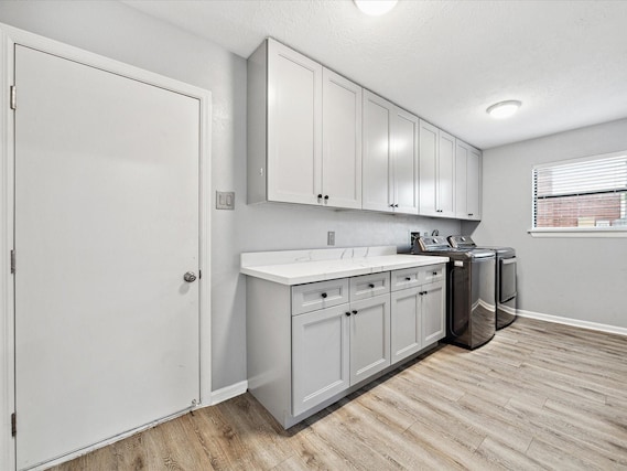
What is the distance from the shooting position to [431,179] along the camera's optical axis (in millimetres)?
3218

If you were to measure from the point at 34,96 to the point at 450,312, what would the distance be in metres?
3.37

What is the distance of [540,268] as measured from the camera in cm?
358

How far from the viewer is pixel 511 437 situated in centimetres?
152

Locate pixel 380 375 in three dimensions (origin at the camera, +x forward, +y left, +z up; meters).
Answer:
(2.18, -0.54, -1.10)

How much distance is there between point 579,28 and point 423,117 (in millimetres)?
1458

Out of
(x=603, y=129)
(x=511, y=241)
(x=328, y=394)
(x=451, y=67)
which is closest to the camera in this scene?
(x=328, y=394)

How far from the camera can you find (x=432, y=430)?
5.20 ft

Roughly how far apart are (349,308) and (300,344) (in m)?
0.42

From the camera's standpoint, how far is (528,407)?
1.77m

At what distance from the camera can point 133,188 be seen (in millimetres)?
1632

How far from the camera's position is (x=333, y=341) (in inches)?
69.8

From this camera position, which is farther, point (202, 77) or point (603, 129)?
point (603, 129)

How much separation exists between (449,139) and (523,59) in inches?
59.5

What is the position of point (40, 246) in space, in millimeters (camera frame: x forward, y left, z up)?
(1411, 1303, -52)

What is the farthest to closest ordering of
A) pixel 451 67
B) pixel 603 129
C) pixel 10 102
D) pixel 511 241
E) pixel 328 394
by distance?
pixel 511 241 > pixel 603 129 > pixel 451 67 > pixel 328 394 > pixel 10 102

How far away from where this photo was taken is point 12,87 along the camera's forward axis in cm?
134

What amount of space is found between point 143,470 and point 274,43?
2523mm

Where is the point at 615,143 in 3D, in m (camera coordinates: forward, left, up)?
(3.02, -3.47, 1.05)

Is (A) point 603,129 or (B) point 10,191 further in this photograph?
(A) point 603,129

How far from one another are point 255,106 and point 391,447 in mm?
2265

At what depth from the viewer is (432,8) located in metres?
1.59

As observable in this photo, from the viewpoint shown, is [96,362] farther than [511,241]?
No
